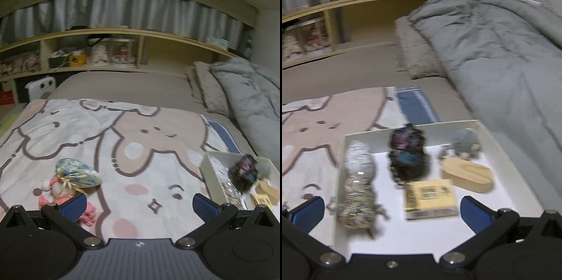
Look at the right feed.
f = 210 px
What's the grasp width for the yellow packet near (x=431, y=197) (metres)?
About 0.072 m.
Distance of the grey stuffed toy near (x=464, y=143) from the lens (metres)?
About 0.365 m.
